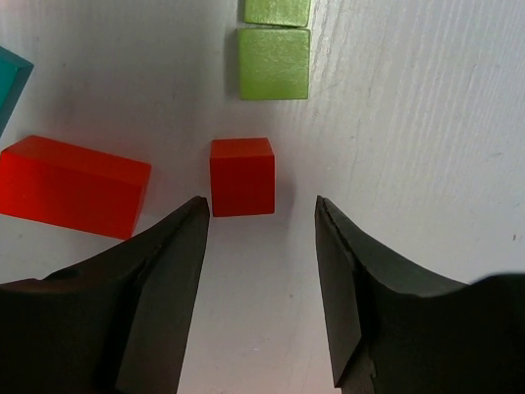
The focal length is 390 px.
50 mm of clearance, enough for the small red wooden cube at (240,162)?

Yes.

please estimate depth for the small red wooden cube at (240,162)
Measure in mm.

147 mm.

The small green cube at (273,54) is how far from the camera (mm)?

136 mm.

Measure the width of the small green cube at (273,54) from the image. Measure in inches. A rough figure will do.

1 in.

